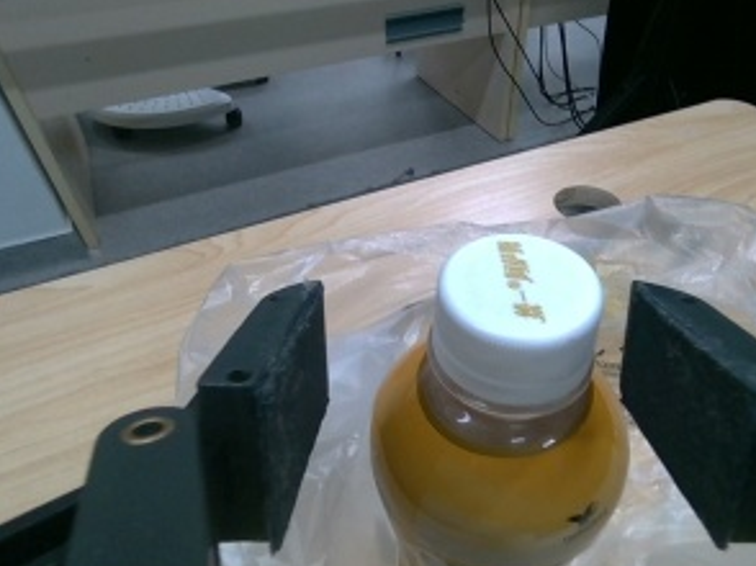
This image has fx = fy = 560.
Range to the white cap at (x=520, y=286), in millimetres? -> 98 mm.
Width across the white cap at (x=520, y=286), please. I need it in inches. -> 1.1 in.
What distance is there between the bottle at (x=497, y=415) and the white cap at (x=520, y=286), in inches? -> 0.9 in.
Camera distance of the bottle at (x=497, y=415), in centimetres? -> 10.2 cm.
